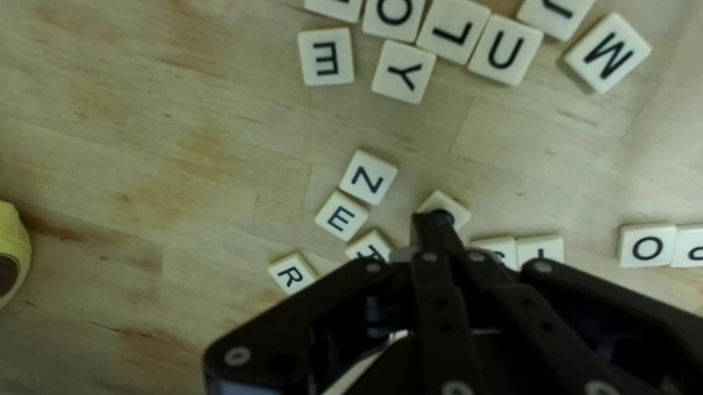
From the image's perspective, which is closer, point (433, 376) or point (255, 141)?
point (433, 376)

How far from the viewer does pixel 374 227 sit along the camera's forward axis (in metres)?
0.181

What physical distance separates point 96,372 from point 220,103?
8.68 inches

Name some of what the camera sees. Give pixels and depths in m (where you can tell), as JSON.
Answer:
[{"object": "S-like tile", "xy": [502, 248]}, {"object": "half-hidden tile", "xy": [541, 248], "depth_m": 0.170}, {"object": "P-like tile", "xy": [689, 249]}, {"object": "round letter", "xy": [457, 212], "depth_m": 0.171}]

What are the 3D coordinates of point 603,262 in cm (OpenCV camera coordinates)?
(10.7, 2.7, 17.4)

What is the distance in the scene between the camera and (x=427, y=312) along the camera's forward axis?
9.3 centimetres

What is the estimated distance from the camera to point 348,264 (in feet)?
0.398

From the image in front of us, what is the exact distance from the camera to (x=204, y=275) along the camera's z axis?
8.30 inches

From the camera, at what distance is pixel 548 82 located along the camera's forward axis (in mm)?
142

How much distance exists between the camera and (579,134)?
0.489 ft

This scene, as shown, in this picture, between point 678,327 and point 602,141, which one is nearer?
point 678,327

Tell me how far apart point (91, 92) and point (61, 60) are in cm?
1.6

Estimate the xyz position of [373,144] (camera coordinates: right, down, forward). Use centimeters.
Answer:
(0.7, -2.2, 16.2)

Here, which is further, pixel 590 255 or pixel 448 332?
pixel 590 255

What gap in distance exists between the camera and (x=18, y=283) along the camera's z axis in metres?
0.219

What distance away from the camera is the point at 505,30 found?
13.2 centimetres

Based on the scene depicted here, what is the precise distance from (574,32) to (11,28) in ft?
0.689

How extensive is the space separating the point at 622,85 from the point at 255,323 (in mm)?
141
